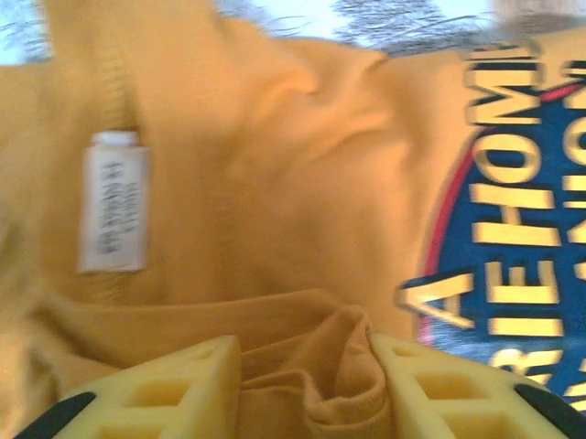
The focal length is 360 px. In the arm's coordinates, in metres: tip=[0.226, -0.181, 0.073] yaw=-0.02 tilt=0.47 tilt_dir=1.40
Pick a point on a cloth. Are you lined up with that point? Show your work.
Cloth: at (304, 155)
Going straight down, the gripper lands at: (301, 343)
Offset right in the picture ≈ 0.004 m
Offset up in the picture ≈ 0.058 m
Picture right, in the arm's axes = (cos(yaw), sin(yaw)) = (cos(-0.02), sin(-0.02)) = (1.000, -0.020)
Picture up, in the arm's axes = (-sin(yaw), cos(yaw)) = (0.020, 1.000)
Move = offset right * picture right + offset up * picture up = 0.004 * (1.000, -0.020) + 0.058 * (0.020, 1.000) = (0.005, 0.058) m
New position = tip + move = (0.226, -0.181) + (0.005, 0.058) = (0.231, -0.123) m
Distance to move = sqrt(0.005^2 + 0.058^2) = 0.058 m
Lined up (within 0.02 m)? 0.058 >= 0.02, so no
